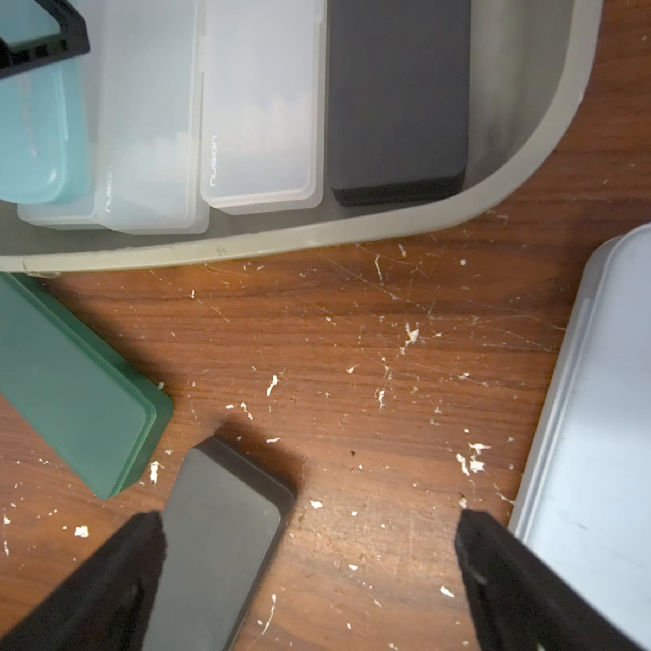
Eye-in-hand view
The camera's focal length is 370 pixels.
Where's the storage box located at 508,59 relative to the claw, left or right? Right!
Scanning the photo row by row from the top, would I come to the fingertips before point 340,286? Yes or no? No.
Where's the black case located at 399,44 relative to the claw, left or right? Right!
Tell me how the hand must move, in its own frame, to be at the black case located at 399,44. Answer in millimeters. 49 mm right / 122 mm up / 147 mm forward.
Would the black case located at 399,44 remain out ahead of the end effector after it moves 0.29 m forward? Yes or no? no
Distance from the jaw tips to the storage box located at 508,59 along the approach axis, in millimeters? 166 mm forward.
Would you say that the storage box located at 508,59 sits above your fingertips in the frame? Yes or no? Yes.
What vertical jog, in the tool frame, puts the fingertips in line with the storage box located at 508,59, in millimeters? 119 mm up.
